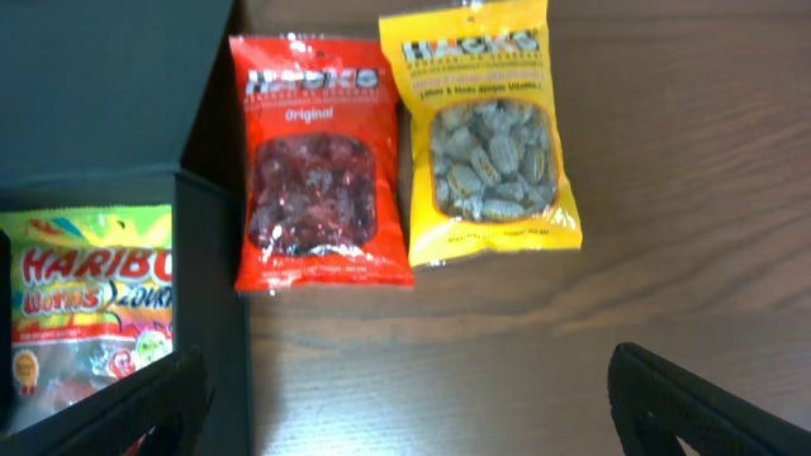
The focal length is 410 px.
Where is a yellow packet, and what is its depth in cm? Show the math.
Position in the image: (465, 52)
Edge pixels: (412, 140), (555, 121)
Span in the image = √((555 − 412)² + (140 − 121)²) = 144 px
Actual span ≈ 9.0 cm
Depth = focal length × actual span ÷ span in the image = 410 × 9.0 ÷ 144 = 25.6 cm
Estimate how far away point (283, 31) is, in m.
0.296
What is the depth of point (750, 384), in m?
0.258
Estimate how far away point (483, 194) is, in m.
0.250
